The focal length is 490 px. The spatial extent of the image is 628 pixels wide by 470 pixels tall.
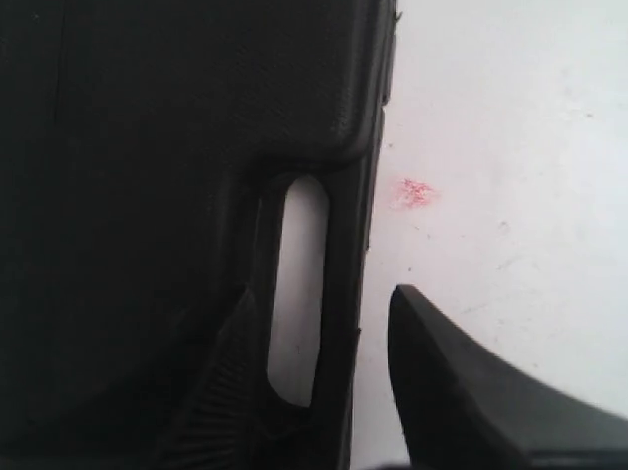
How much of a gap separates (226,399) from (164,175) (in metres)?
0.096

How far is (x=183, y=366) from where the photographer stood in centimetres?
8.0

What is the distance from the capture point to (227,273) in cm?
16.7

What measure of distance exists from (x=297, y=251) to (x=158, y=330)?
0.226 ft

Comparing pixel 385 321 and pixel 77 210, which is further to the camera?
pixel 385 321

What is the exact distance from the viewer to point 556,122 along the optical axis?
189 millimetres

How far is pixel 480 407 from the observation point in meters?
0.066

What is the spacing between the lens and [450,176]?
199 millimetres

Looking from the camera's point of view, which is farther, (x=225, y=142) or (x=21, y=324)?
(x=21, y=324)

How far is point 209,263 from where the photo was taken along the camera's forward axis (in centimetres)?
16.5

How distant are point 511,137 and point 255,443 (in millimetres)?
148

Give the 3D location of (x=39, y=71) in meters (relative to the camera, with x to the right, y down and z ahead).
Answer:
(-0.099, -0.059, 0.176)

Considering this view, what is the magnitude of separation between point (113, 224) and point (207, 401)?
0.370 feet

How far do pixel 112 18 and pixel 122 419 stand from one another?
0.151 metres

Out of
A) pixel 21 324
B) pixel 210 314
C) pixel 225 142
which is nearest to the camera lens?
pixel 210 314

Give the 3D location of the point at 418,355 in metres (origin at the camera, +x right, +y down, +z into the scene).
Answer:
(0.020, 0.023, 0.094)

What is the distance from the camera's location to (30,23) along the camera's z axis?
176 millimetres

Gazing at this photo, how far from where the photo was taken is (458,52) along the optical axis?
0.196 meters

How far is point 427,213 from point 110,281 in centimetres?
12.3

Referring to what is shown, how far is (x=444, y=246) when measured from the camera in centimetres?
20.1

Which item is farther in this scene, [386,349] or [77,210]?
[386,349]

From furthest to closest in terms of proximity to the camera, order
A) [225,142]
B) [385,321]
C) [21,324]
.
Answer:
[385,321] → [21,324] → [225,142]

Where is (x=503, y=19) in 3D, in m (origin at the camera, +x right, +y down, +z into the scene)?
(0.075, -0.085, 0.191)
